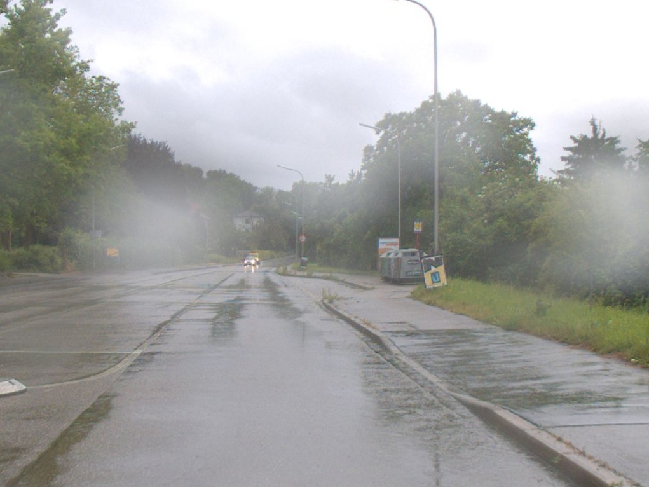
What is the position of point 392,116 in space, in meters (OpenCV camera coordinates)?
(4.84, -8.69, 73.83)

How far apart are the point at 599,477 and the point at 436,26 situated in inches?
979

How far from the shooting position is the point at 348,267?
7687 centimetres

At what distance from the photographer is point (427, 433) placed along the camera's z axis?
859 centimetres

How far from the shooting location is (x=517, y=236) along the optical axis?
45.3 meters

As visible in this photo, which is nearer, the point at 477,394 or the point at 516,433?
the point at 516,433

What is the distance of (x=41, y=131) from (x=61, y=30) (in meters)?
5.34

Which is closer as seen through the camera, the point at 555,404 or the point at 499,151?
the point at 555,404

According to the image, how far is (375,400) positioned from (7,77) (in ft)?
139

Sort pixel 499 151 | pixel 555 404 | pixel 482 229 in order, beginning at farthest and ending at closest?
pixel 499 151, pixel 482 229, pixel 555 404

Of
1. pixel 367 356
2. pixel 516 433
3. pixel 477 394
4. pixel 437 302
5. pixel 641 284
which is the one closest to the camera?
pixel 516 433

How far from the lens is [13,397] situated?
34.5 ft

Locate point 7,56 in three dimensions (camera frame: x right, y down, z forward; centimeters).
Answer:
(-1521, -856, 4849)

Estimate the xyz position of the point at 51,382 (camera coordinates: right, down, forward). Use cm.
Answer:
(-300, 145, 1110)

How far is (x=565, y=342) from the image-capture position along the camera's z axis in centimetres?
1481

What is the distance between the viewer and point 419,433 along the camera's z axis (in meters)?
8.61

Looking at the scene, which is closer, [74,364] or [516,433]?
[516,433]

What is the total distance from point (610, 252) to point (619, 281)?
1.45m

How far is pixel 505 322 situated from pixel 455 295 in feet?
23.8

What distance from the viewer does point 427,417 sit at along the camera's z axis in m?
9.33

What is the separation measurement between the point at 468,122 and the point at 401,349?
5803 cm

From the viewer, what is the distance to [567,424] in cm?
844

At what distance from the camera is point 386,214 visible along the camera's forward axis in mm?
73244
